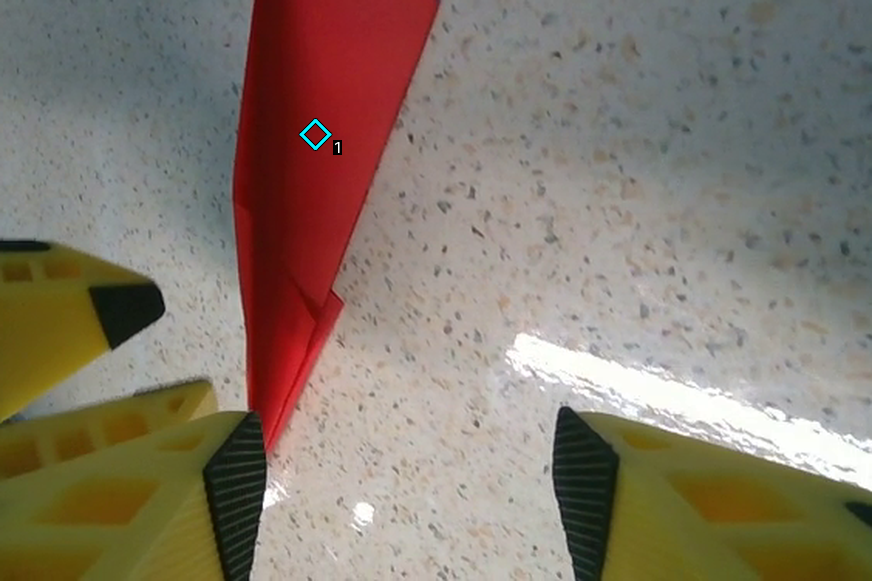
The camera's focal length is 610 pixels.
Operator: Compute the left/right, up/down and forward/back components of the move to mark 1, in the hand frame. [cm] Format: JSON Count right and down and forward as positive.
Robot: {"right_cm": -2.9, "down_cm": -1.2, "forward_cm": 11.1}
